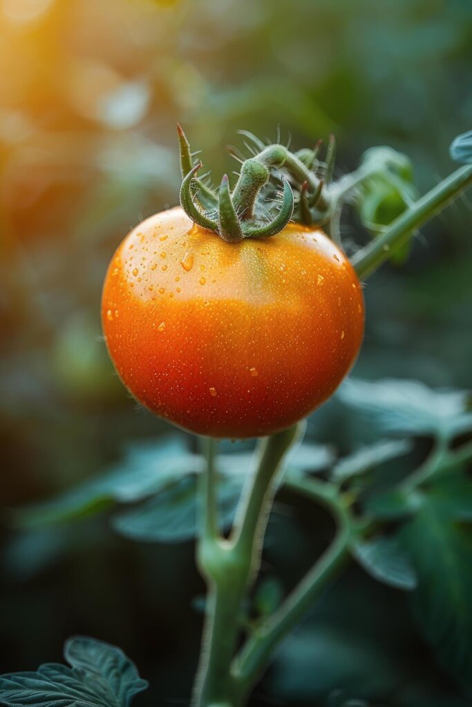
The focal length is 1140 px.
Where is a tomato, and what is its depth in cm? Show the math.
Pixel: (231, 324)
Edges: (101, 309), (361, 341)
Apparent span = √((361 − 101)² + (341 − 309)²) = 262 px
True span ≈ 6.2 cm
Distance = focal length × true span / apparent span = 1140 × 6.2 / 262 = 27.0 cm
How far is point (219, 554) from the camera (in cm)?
33.2
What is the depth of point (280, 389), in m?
0.27
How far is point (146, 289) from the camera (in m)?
0.27
